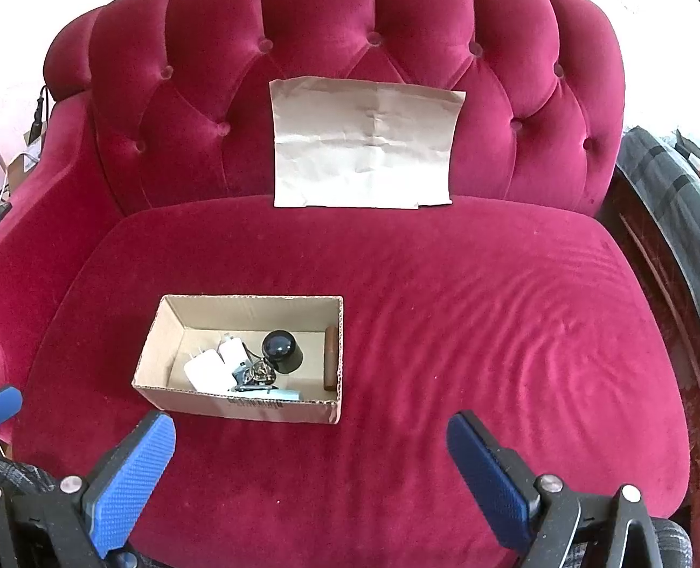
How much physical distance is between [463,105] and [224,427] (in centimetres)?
58.6

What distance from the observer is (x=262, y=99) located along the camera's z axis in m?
0.475

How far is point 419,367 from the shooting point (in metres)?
0.362

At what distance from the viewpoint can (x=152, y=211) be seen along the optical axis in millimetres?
568

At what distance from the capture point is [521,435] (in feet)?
1.002

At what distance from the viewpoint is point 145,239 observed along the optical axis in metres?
0.507

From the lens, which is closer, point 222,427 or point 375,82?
point 222,427

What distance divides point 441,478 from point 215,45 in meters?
0.694

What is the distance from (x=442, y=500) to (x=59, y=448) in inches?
18.35

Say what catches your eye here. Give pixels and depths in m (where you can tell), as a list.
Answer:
- creased brown paper sheet (362, 144): 0.523 m
- white charger plug (209, 370): 0.323 m
- brown wooden stick (330, 359)
- open cardboard box (163, 391): 0.272 m
- black round cap (283, 352): 0.331 m
- dark plaid blanket (697, 224)

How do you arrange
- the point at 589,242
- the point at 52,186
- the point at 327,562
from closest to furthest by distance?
the point at 327,562
the point at 52,186
the point at 589,242

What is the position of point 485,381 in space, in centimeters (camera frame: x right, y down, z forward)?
(15.9, 10.9, 34.8)

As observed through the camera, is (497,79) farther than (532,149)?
No

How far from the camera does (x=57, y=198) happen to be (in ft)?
1.358

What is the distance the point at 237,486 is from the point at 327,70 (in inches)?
22.95

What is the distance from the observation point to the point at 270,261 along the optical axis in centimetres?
46.3

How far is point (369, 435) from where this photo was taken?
31.1 centimetres

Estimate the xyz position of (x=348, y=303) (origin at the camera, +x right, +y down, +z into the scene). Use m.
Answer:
(-0.001, 0.024, 0.417)
